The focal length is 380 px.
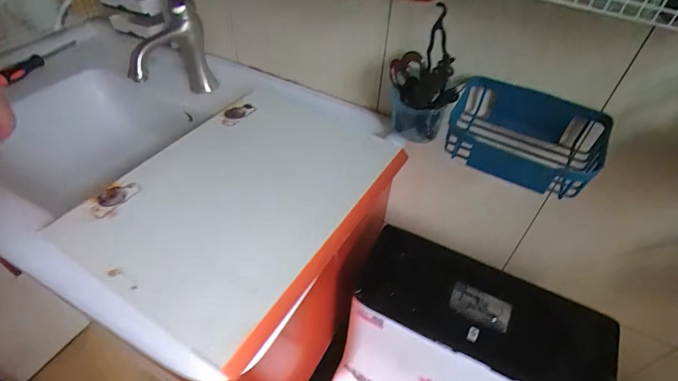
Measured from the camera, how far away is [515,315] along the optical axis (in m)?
0.608

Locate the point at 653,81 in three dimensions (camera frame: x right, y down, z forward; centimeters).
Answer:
(34.1, -11.8, 41.6)

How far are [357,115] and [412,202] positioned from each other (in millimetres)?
181

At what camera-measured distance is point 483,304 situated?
542 millimetres

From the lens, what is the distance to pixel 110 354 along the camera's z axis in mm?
1130

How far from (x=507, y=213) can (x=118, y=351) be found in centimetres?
114.2

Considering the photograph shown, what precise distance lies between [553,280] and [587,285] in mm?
51

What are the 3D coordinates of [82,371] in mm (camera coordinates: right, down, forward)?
(-742, 524, 1108)

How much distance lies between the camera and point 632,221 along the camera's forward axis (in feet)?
1.784

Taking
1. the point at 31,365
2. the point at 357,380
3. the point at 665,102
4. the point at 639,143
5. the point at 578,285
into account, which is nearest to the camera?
the point at 665,102

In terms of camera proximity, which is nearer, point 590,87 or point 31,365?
point 590,87

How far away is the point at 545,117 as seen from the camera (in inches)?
19.59

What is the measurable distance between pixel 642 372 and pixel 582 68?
60.5 cm

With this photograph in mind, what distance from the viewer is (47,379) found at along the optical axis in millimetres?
1088

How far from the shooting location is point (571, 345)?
1.930 ft

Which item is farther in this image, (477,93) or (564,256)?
(564,256)

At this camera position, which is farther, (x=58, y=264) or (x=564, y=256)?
(x=564, y=256)

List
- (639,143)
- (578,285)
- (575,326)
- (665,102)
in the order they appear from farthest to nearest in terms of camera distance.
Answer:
(578,285)
(575,326)
(639,143)
(665,102)

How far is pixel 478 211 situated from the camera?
64.2 cm

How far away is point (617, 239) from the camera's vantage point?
575 mm

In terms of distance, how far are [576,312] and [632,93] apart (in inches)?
12.91

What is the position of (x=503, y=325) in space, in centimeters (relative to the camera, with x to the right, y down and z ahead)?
(22.7, 18.7, 52.9)

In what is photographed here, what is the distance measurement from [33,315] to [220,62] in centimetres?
89.9
